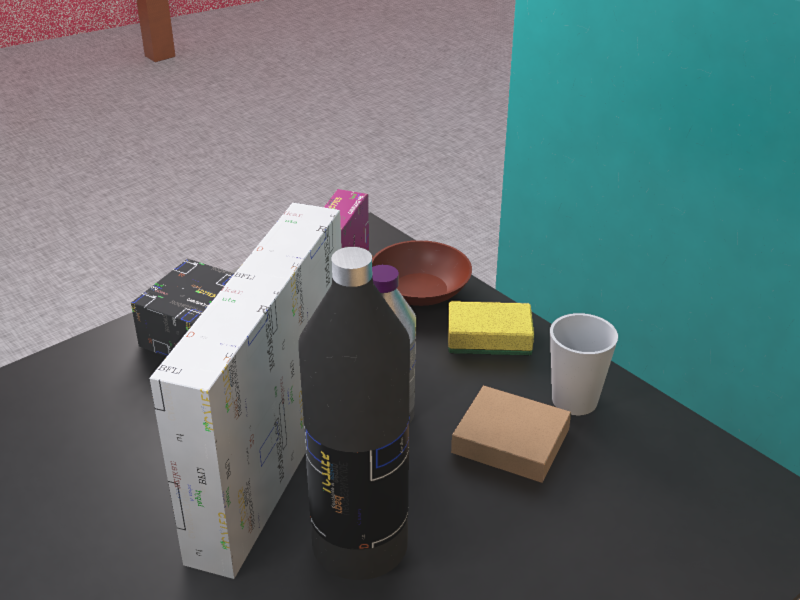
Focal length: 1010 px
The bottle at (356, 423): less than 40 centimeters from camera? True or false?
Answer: False.
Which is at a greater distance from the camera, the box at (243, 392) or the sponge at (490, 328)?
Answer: Looks like the sponge.
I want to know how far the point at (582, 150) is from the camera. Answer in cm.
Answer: It's about 144.8 centimeters away.
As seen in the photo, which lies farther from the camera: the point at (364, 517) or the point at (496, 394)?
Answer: The point at (496, 394), I'd say.
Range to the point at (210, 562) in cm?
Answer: It's roughly 89.2 centimeters from the lens.
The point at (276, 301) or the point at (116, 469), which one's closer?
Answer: I'd say the point at (276, 301).
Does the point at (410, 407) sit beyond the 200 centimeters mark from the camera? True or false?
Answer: False.
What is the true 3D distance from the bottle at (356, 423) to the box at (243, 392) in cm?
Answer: Estimated: 11.0 centimeters.
